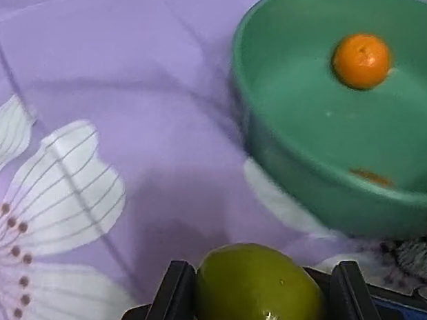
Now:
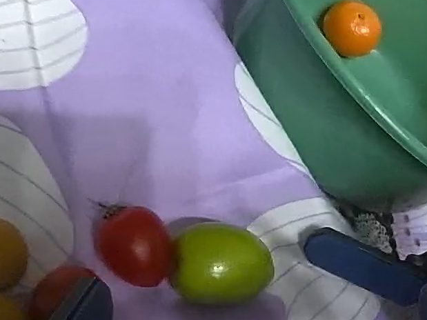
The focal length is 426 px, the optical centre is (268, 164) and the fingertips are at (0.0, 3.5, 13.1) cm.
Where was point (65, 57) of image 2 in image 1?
[113, 206]
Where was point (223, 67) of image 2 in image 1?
[235, 169]
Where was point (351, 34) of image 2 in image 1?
[360, 69]
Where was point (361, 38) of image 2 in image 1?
[370, 69]
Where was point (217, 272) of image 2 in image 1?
[271, 319]
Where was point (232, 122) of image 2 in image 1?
[253, 213]
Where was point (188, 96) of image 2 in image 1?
[213, 202]
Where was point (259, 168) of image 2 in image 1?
[285, 242]
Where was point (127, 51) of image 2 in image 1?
[156, 183]
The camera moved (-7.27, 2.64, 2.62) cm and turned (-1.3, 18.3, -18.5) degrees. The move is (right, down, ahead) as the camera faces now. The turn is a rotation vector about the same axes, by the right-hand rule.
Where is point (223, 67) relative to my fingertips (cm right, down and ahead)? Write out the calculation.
Same point in image 1: (235, 169)
Lens distortion: small
Without the rotation = (235, 169) rotated by (1.3, -18.3, 18.5) degrees = (94, 125)
Shift in x = 94 - 223 = -129 px
Pixels from centre = 94 - 268 = -174 px
Depth = (focal length × move right - pixels from centre × move ahead) / shift = (426 × (-7.27) - (-174) × 2.62) / (-129) = (-3097.02 - (-455.88)) / (-129) = -2641.14 / (-129) = 20.5 cm
Right of the camera = (x - centre x) × depth / focal length = (223 - 268) × 20.5 / 426 = -2.2 cm
Down from the camera = (y - centre y) × depth / focal length = (67 - 164) × 20.5 / 426 = -4.7 cm
Offset = (right, down, depth) - fingertips = (-2.2, -4.7, 20.5) - (0.0, 3.5, 13.1) = (-2.2, -8.2, 7.4) cm
Would the fingertips close on that exact spot? no
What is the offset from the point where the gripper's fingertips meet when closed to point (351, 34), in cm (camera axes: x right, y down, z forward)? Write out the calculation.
Same point in image 1: (360, 69)
Lens distortion: small
Without the rotation = (360, 69) rotated by (1.3, -18.3, 18.5) degrees = (251, 73)
Shift in x = 251 - 351 = -100 px
Pixels from centre = 251 - 268 = -17 px
Depth = (focal length × move right - pixels from centre × move ahead) / shift = (426 × (-7.27) - (-17) × 2.62) / (-100) = (-3097.02 - (-44.54)) / (-100) = -3052.48 / (-100) = 30.5 cm
Right of the camera ≈ 6.3 cm
Down from the camera ≈ -9.8 cm
Offset = (right, down, depth) - fingertips = (6.3, -9.8, 30.5) - (0.0, 3.5, 13.1) = (6.3, -13.3, 17.4) cm
Would the fingertips close on that exact spot? no
